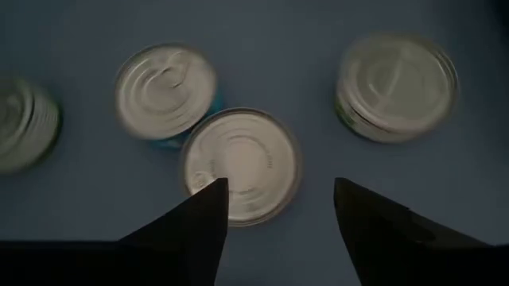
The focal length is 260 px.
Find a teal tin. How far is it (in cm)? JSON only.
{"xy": [167, 90], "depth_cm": 20.8}
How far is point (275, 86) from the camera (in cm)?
23.5
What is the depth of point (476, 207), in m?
0.194
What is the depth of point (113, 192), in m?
0.215
